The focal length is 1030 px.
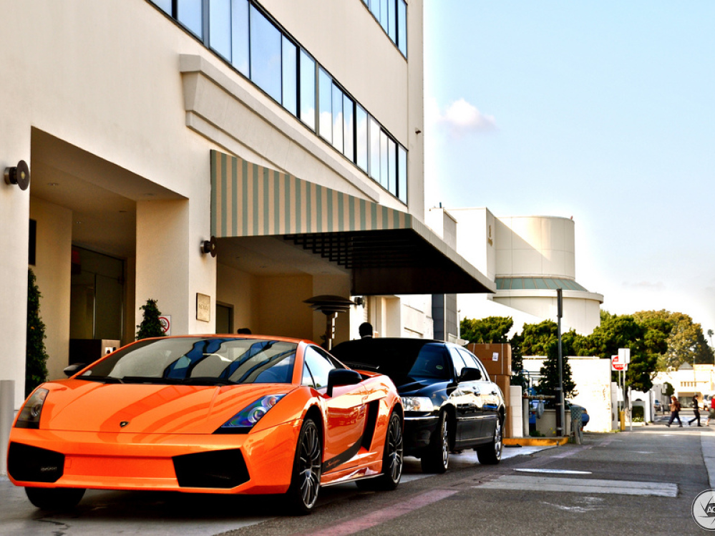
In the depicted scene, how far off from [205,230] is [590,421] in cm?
3105

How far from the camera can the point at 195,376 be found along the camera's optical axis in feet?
25.2

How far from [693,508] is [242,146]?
1117 cm

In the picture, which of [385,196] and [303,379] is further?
[385,196]

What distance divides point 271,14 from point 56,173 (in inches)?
270

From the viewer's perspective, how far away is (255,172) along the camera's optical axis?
16536 millimetres

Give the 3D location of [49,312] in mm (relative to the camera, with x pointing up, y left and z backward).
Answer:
(-738, 5131, -16989)

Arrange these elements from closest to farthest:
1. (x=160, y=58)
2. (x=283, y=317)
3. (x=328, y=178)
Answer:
1. (x=160, y=58)
2. (x=328, y=178)
3. (x=283, y=317)

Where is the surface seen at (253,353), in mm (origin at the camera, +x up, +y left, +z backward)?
(-675, 816, -8057)

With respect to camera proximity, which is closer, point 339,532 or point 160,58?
point 339,532

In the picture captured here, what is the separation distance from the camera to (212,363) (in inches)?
309

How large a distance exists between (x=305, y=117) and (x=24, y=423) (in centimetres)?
1564

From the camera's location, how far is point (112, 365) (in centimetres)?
801

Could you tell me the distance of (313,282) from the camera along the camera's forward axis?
84.6 ft

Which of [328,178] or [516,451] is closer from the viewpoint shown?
[516,451]

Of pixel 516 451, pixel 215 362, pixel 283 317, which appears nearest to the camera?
pixel 215 362

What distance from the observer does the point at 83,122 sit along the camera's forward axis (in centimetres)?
1283

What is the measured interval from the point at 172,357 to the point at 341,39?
1775 centimetres

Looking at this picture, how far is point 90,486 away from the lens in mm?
6630

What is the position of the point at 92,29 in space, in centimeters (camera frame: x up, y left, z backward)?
(307, 341, -1318)

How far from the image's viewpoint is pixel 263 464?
6.78m

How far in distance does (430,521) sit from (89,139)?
7.63 meters

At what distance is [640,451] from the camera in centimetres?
1955
